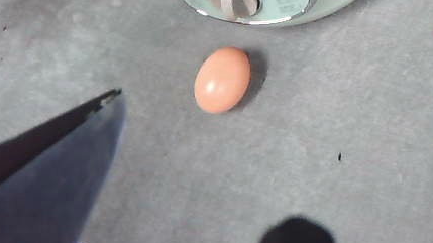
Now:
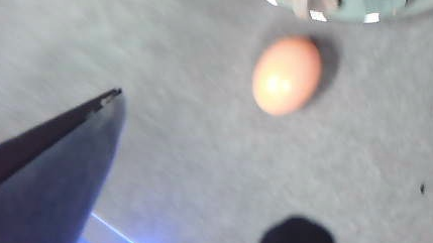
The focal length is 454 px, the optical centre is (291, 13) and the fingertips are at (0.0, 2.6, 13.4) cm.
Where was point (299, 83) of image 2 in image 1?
[232, 83]
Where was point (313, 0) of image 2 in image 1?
[236, 1]
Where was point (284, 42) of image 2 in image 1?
[218, 52]
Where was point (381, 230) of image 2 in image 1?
[309, 197]
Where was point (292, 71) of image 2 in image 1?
[226, 73]
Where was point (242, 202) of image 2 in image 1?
[191, 196]
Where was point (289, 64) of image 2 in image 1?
[223, 68]
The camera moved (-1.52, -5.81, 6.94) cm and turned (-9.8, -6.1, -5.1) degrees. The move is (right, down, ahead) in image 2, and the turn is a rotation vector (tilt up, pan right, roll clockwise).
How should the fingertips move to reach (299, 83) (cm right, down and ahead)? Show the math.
Same point in image 1: (232, 83)
Lens distortion: small
Corrected for the turn = (232, 83) rotated by (9.8, 6.1, 5.1) degrees = (279, 1)
Parallax in y = 1 - 83 = -82 px
Pixels from centre = 1 - 13 = -12 px
Depth = (focal length · move down - pixels from centre · move ahead) / parallax = (454 · (-5.81) - (-12) · 6.94) / (-82) = (-2637.74 - (-83.28)) / (-82) = -2554.46 / (-82) = 31.2 cm
Right of the camera = (x - centre x) · depth / focal length = (299 - 291) · 31.2 / 454 = 0.5 cm
Down from the camera = (y - centre y) · depth / focal length = (83 - 13) · 31.2 / 454 = 4.8 cm
Offset = (right, down, depth) - fingertips = (0.5, 4.8, 31.2) - (0.0, 2.6, 13.4) = (0.5, 2.2, 17.8) cm
Between the fingers? no
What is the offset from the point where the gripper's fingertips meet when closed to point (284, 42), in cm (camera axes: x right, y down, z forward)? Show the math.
Same point in image 1: (218, 52)
Lens distortion: small
Corrected for the turn = (218, 52) rotated by (9.8, 6.1, 5.1) degrees = (267, -30)
Parallax in y = -30 - 42 = -72 px
Pixels from centre = -30 - 13 = -43 px
Depth = (focal length · move down - pixels from centre · move ahead) / parallax = (454 · (-5.81) - (-43) · 6.94) / (-72) = (-2637.74 - (-298.42)) / (-72) = -2339.32 / (-72) = 32.5 cm
Right of the camera = (x - centre x) · depth / focal length = (284 - 291) · 32.5 / 454 = -0.5 cm
Down from the camera = (y - centre y) · depth / focal length = (42 - 13) · 32.5 / 454 = 2.1 cm
Offset = (right, down, depth) - fingertips = (-0.5, 2.1, 32.5) - (0.0, 2.6, 13.4) = (-0.5, -0.5, 19.1) cm
Between the fingers? no
